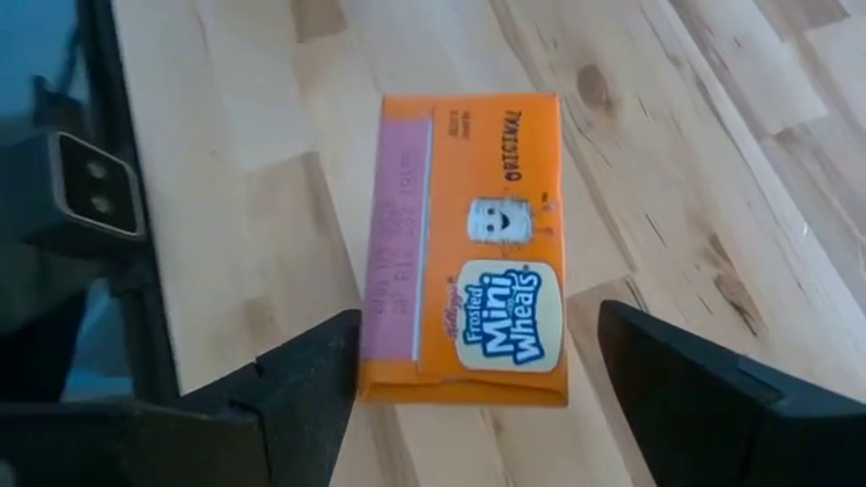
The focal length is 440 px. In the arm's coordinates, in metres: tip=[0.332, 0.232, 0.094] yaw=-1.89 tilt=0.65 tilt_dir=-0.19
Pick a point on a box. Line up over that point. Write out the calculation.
Box: at (467, 250)
Where the gripper would land: (482, 317)
Error right in the image ≈ -0.003 m
Error up in the image ≈ 0.012 m
Image right, in the arm's axes = (cos(yaw), sin(yaw)) = (cos(-1.89), sin(-1.89)) = (-0.314, -0.949)
Image up, in the arm's axes = (-sin(yaw), cos(yaw)) = (0.949, -0.314)
Move = error right × image right + error up × image up = -0.003 × (-0.314, -0.949) + 0.012 × (0.949, -0.314) = (0.012, -0.001) m
Target = tip + move = (0.332, 0.232) + (0.012, -0.001) = (0.344, 0.231) m
Length of the move = √(0.012² + (-0.001)²) = 0.012 m
Lined up before the move (within 0.02 m)? 0.012 < 0.02, so yes
